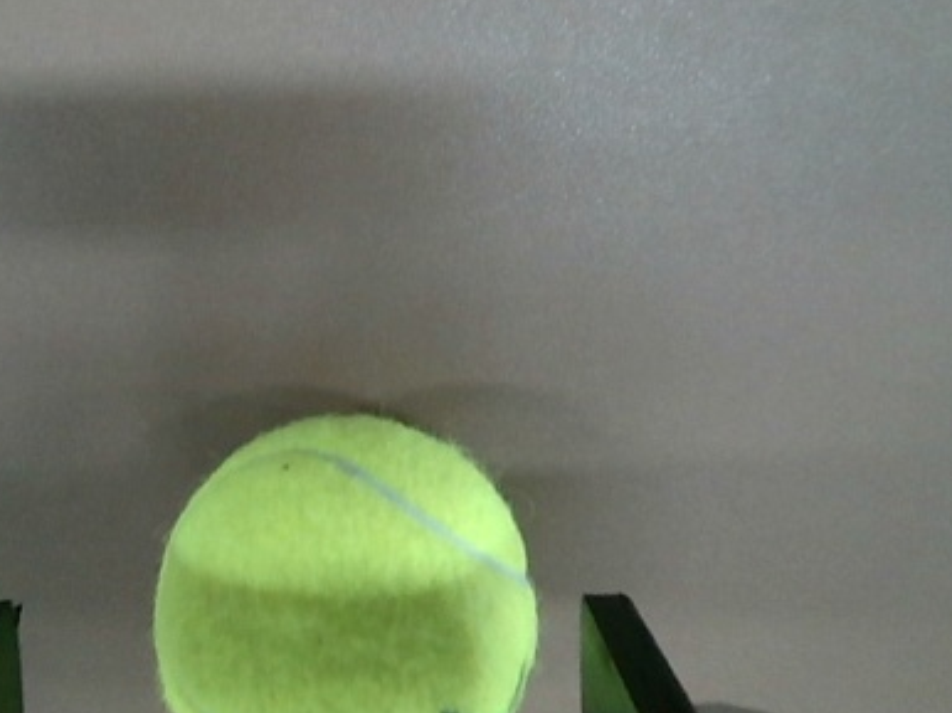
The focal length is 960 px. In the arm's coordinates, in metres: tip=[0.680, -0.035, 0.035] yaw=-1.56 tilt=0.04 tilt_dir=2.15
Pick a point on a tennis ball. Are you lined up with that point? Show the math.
Tennis ball: at (348, 615)
Going straight down, the gripper lands at: (300, 615)
Offset right in the picture ≈ 0.009 m
Offset up in the picture ≈ 0.007 m
Picture right, in the arm's axes = (cos(yaw), sin(yaw)) = (cos(-1.56), sin(-1.56)) = (0.011, -1.000)
Picture up, in the arm's axes = (-sin(yaw), cos(yaw)) = (1.000, 0.011)
Move = offset right × picture right + offset up × picture up = 0.009 × (0.011, -1.000) + 0.007 × (1.000, 0.011) = (0.007, -0.009) m
New position = tip + move = (0.680, -0.035) + (0.007, -0.009) = (0.687, -0.044) m
Length of the move = √(0.007² + (-0.009)²) = 0.011 m
Lined up (within 0.02 m)? 0.011 < 0.02, so yes
